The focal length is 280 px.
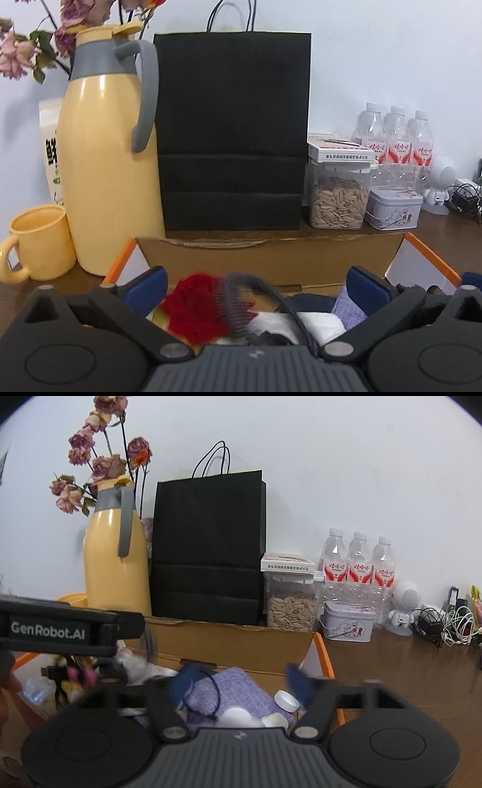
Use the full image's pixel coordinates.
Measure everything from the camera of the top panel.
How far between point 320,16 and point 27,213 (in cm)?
62.7

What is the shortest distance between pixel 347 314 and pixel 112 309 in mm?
213

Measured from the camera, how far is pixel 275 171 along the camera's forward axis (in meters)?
0.448

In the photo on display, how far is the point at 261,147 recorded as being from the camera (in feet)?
1.435

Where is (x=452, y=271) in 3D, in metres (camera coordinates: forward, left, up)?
(0.215, -0.210, -0.075)

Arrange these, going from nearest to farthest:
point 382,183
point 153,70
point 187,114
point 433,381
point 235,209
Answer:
point 433,381, point 153,70, point 187,114, point 235,209, point 382,183

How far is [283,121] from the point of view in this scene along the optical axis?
16.61 inches

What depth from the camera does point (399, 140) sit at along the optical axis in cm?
51.0

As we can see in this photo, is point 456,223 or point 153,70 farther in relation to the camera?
point 456,223

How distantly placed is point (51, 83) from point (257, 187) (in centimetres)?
51.0

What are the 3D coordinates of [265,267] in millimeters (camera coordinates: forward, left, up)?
(311, -27, -81)

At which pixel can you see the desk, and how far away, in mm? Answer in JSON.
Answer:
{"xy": [478, 245], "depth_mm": 390}

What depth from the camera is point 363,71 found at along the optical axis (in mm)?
503

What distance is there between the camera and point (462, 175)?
583mm

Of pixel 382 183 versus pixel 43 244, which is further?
pixel 382 183

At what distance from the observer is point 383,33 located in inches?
18.57

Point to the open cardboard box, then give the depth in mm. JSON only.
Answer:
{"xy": [271, 253], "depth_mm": 304}

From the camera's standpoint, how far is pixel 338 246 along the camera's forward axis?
0.999ft

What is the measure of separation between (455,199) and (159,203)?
25.99 inches
